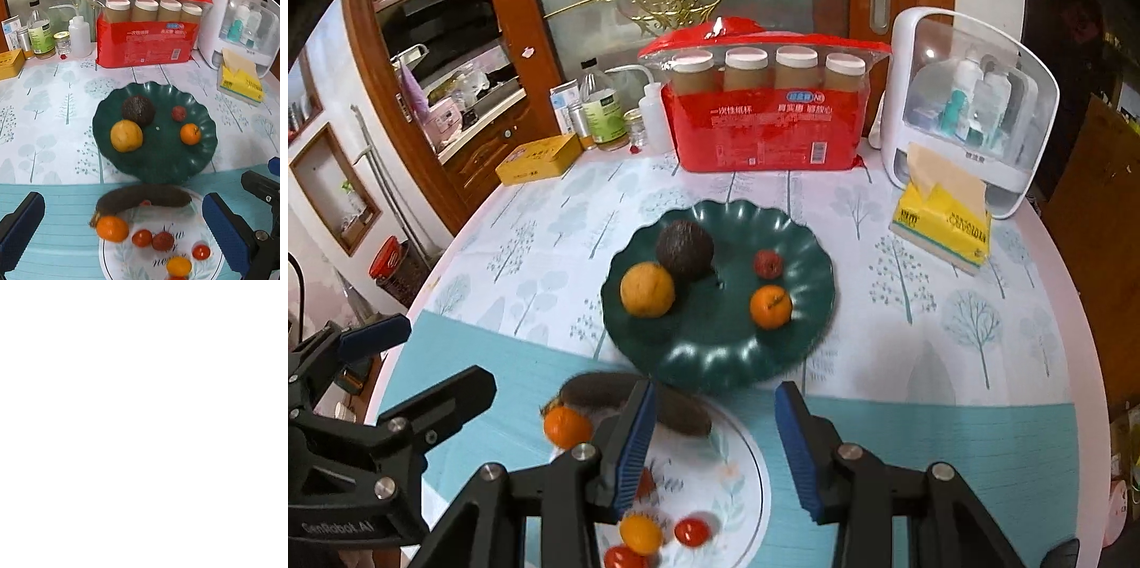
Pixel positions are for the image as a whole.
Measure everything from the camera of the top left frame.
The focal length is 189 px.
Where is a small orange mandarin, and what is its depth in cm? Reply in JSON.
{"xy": [112, 228], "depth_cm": 22.7}
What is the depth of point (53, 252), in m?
0.237
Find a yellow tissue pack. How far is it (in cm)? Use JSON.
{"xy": [242, 82], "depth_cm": 40.4}
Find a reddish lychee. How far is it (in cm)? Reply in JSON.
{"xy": [162, 240], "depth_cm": 23.0}
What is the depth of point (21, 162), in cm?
32.2
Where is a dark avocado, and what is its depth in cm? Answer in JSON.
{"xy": [138, 111], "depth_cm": 32.7}
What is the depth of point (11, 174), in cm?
30.7
